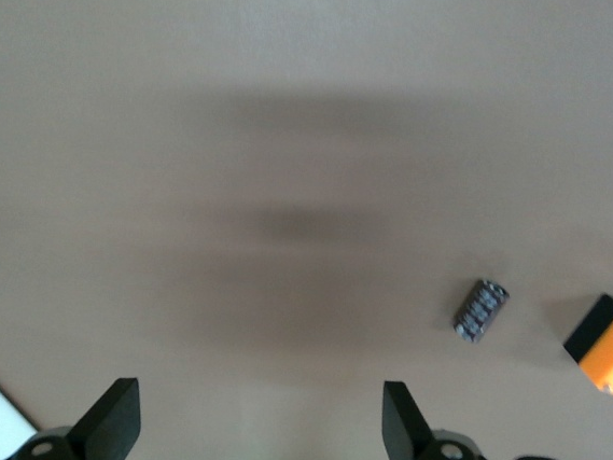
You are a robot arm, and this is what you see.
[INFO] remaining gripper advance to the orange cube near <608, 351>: 234 mm
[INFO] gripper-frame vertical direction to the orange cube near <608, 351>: down
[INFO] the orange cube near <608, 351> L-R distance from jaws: right by 325 mm
